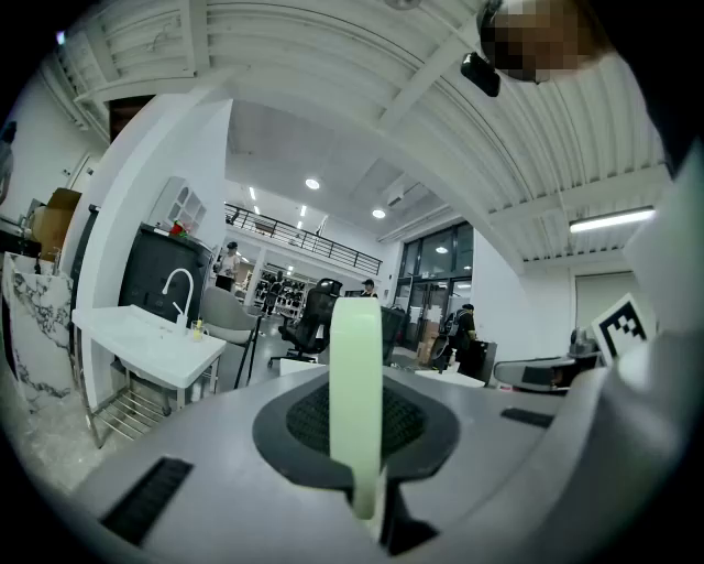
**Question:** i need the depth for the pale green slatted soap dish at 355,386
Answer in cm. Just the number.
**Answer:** 6.9

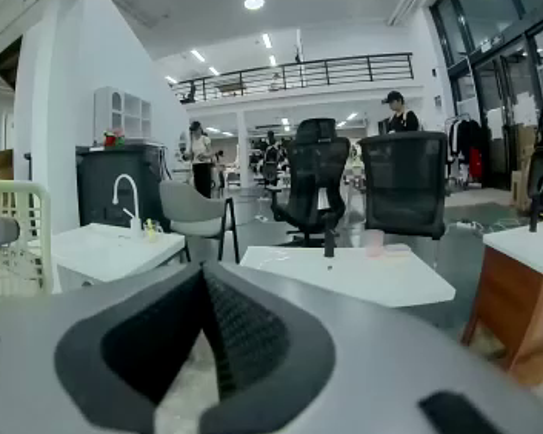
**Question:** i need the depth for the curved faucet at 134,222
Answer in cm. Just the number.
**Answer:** 109.7

